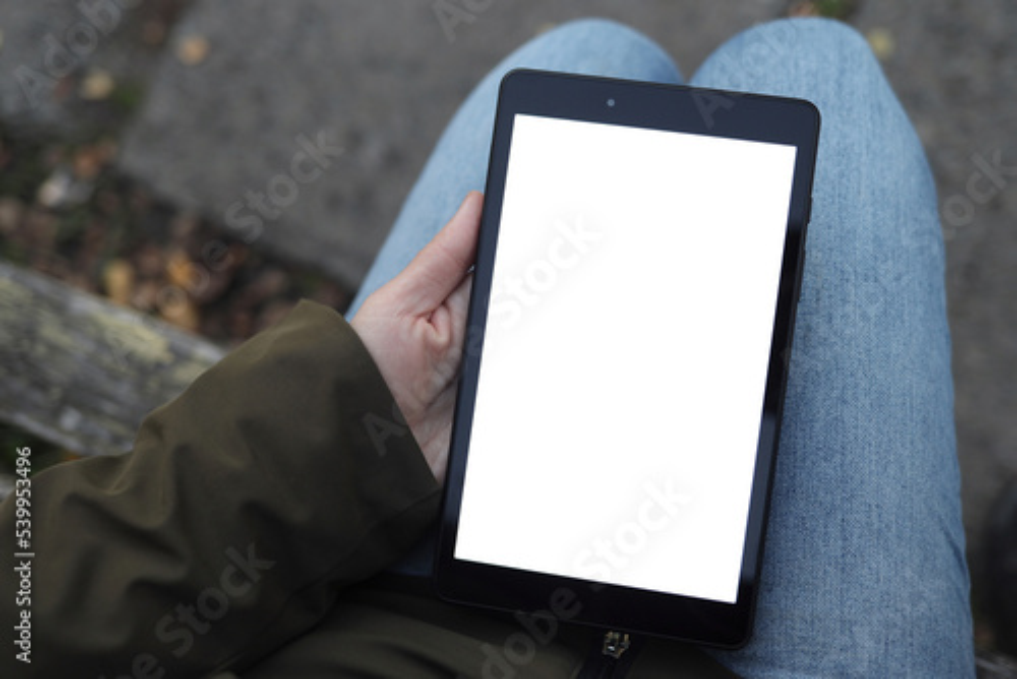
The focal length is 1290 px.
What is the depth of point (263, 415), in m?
0.453
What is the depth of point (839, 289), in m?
0.509
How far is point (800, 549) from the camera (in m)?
0.487
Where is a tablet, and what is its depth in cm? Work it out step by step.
Position in the image: (627, 352)
Opposite edges: (594, 625), (664, 88)
Span in pixels = sqrt((664 - 594)^2 + (625 - 88)^2) = 542 px
Physical span: about 20.3 cm
Distance from the camera = focal length * physical span / span in pixels = 1290 * 20.3 / 542 = 48.3 cm
